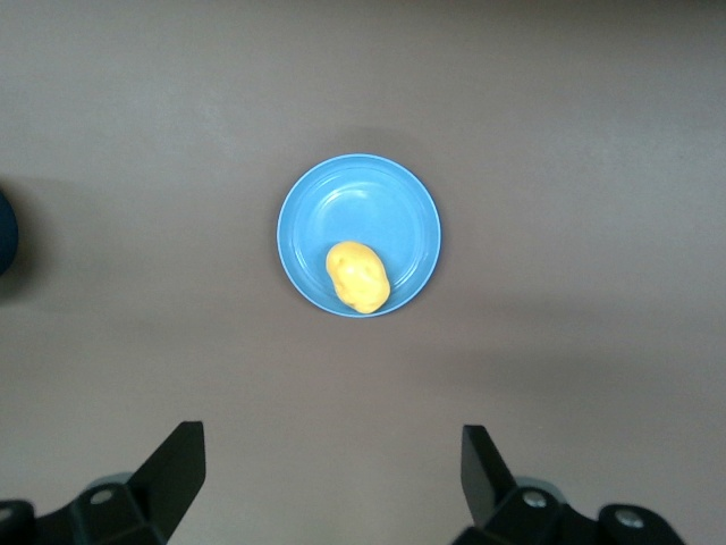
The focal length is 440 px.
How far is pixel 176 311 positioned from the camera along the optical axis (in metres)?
0.58

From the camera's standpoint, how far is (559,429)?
0.59 meters

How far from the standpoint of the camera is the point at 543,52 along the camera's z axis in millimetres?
515

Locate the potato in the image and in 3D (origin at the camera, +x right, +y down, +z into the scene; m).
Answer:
[357,276], at (-0.010, 0.003, 0.524)

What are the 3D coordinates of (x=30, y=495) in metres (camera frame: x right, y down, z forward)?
(-0.489, 0.322, 0.635)

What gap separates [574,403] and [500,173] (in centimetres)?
32.3

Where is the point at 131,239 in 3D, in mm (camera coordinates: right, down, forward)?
(-306, -46, 568)

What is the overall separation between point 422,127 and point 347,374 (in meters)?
0.33

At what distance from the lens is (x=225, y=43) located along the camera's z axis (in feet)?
1.72

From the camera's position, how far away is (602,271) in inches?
21.91

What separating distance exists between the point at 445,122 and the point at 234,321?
14.59 inches

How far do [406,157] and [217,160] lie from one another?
9.30 inches

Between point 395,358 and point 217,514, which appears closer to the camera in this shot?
point 395,358

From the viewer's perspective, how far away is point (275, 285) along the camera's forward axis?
0.57 m

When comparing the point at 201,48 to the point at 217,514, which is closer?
the point at 201,48

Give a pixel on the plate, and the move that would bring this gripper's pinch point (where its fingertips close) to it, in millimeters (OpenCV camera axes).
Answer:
(363, 199), offset (8, -153, 382)

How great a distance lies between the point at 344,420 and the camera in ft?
1.97

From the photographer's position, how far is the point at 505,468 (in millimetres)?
119

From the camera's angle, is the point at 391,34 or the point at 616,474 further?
the point at 616,474
